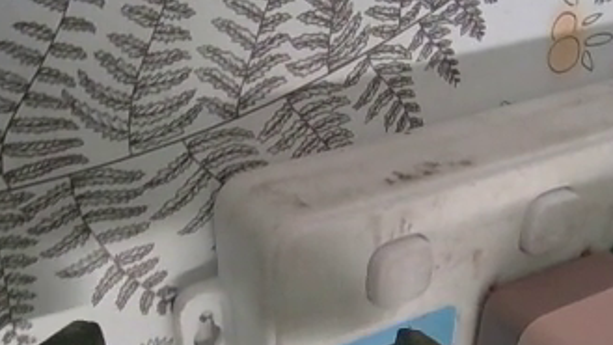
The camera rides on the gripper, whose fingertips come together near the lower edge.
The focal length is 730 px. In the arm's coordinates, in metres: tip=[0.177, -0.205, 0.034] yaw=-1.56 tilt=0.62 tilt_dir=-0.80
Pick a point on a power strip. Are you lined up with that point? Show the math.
Power strip: at (362, 241)
Spot straight below the gripper: (224, 315)
Error right in the image ≈ 0.024 m
Error up in the image ≈ 0.019 m
Image right, in the arm's axes = (cos(yaw), sin(yaw)) = (cos(-1.56), sin(-1.56)) = (0.011, -1.000)
Image up, in the arm's axes = (-sin(yaw), cos(yaw)) = (1.000, 0.011)
Move = error right · image right + error up · image up = 0.024 · (0.011, -1.000) + 0.019 · (1.000, 0.011) = (0.019, -0.024) m
Goal = tip + move = (0.177, -0.205) + (0.019, -0.024) = (0.196, -0.229) m
Length of the move = √(0.019² + (-0.024)²) = 0.031 m
Lined up (within 0.02 m)? 0.031 ≥ 0.02, so no
